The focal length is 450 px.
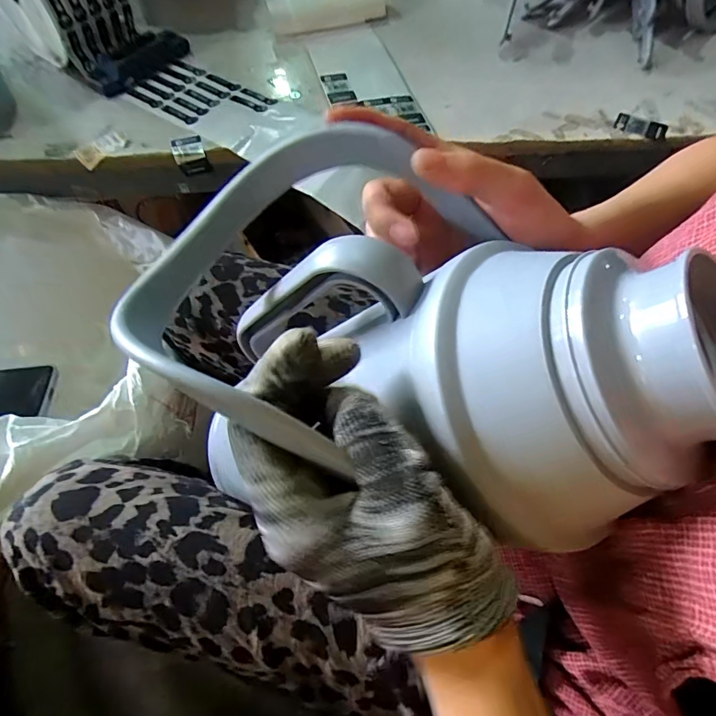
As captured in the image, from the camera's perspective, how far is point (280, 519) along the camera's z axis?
0.160 metres

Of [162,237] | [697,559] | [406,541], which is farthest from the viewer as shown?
[162,237]

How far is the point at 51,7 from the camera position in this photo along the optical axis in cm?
50.4

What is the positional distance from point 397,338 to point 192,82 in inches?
20.58

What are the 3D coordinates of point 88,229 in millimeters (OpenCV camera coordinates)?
(-326, -155, 547)

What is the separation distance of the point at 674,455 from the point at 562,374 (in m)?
0.050

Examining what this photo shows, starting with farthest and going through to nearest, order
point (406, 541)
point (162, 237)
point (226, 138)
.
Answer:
point (162, 237) > point (226, 138) > point (406, 541)

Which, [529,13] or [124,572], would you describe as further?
[529,13]

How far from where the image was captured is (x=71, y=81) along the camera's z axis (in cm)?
57.1

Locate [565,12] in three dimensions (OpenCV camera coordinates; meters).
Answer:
(0.277, -0.462, 0.605)

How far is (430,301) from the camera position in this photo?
201 millimetres

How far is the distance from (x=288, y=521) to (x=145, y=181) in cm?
49.7

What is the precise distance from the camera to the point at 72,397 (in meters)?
0.532

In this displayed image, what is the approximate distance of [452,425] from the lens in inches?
7.14

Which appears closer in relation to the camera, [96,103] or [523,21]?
[96,103]

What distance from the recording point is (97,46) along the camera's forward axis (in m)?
0.557

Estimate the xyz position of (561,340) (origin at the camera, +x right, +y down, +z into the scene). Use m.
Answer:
(0.077, -0.007, 0.172)

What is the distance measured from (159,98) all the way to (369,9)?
12.14 inches

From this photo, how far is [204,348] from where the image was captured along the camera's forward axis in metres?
0.461

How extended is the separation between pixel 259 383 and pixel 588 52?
0.669 meters

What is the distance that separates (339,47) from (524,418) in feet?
1.986

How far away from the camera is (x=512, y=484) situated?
180mm

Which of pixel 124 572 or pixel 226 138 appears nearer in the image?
pixel 124 572
